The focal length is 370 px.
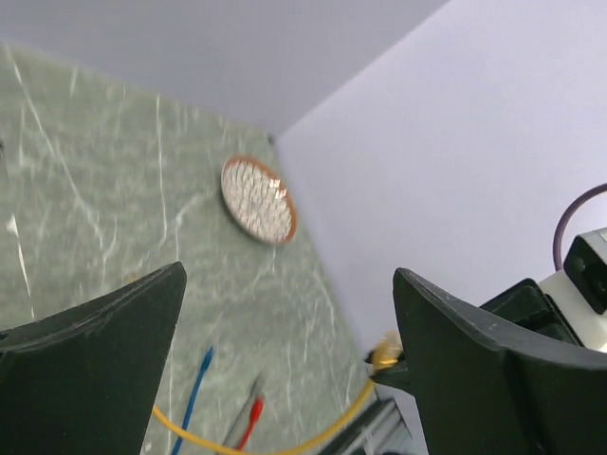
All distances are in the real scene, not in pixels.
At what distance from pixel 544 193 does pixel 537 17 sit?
32.8 centimetres

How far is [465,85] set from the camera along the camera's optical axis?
2.466ft

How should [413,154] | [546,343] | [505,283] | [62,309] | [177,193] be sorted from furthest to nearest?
[413,154], [505,283], [177,193], [62,309], [546,343]

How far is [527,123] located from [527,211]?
6.54 inches

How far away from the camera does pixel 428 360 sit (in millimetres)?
106

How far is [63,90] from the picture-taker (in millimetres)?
556

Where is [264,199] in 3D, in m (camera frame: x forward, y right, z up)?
(0.811, -0.083, 0.066)

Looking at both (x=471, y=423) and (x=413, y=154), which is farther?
(x=413, y=154)

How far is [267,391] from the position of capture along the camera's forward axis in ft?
1.922

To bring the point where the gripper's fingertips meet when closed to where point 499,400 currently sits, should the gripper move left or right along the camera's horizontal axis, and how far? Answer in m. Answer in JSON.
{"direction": "right", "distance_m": 0.042}

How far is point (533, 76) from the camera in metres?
0.686

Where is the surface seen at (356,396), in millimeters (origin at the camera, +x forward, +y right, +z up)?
(752, 110, -340)

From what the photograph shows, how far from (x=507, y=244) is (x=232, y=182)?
55.6 cm

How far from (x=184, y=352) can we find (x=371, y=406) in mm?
457

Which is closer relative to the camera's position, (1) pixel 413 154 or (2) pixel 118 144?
(2) pixel 118 144

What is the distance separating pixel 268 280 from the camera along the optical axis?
2.345 ft

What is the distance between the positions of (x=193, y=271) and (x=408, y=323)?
0.505 m

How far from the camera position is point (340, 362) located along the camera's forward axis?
765 mm

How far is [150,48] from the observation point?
0.620 metres

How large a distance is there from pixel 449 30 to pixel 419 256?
477mm

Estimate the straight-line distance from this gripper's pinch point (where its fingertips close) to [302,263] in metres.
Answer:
0.680

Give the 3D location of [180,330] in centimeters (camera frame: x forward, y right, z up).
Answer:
(52.0, -17.1, -14.1)

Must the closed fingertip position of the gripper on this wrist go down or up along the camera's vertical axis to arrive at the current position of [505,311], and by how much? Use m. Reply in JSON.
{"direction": "down", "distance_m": 0.038}

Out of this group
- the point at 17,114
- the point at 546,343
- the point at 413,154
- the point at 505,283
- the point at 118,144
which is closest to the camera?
the point at 546,343

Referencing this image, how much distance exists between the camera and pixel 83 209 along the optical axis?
1.615ft

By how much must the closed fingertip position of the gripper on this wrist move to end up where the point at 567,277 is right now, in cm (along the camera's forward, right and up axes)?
(9.4, 18.2, -1.4)
